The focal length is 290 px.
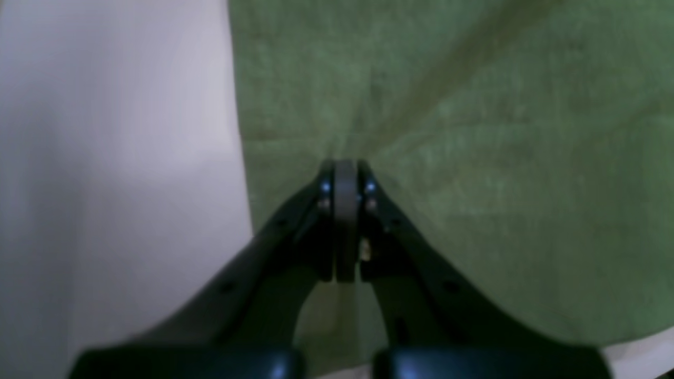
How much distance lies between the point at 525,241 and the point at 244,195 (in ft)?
0.444

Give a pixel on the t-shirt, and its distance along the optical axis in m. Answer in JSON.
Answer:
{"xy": [474, 158], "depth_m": 0.136}

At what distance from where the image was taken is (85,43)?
0.440ft

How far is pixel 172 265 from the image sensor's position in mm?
137

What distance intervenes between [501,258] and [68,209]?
0.713 feet

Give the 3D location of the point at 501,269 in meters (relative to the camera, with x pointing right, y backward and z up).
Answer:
(0.076, -0.137, -0.037)

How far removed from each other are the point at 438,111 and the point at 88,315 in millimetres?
209

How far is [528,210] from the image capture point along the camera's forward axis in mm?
138

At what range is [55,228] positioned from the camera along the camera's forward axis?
5.79 inches

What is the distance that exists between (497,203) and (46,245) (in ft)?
0.765

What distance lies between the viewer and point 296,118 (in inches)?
5.27

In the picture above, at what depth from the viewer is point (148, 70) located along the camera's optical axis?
0.427 ft

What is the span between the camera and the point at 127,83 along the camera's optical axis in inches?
5.21

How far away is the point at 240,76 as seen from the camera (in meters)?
0.126

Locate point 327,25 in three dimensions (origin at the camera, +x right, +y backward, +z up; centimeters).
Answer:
(-0.7, -12.9, 7.6)

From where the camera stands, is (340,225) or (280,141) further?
(280,141)
